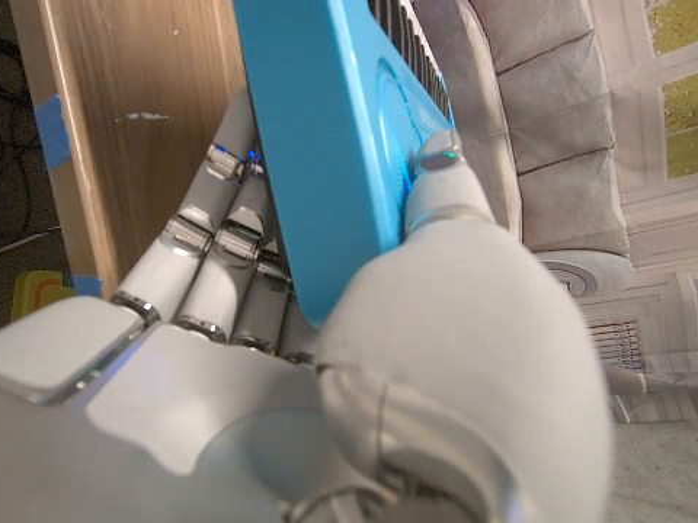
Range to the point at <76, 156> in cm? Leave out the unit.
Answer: 13.0
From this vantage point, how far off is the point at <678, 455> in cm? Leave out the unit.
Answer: 66.8
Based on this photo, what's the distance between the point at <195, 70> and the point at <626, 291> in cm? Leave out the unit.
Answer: 81.6
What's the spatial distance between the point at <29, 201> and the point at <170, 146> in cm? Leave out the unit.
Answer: 90.9
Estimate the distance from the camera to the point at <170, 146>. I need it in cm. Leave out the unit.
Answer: 17.5
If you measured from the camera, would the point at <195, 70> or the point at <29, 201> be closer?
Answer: point at <195, 70>
